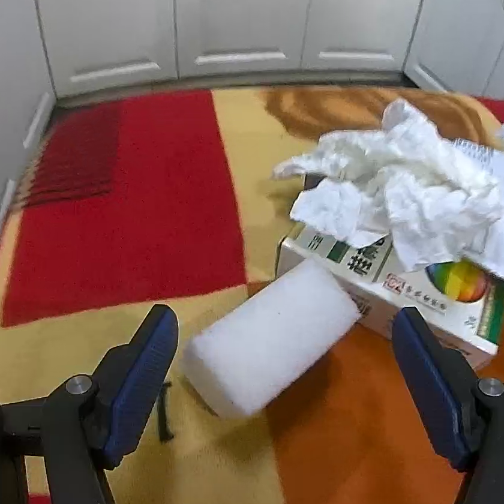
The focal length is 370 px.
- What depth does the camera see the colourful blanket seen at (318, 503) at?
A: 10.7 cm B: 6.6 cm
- A
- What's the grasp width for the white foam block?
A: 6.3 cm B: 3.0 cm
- B
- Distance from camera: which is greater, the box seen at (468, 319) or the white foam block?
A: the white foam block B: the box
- B
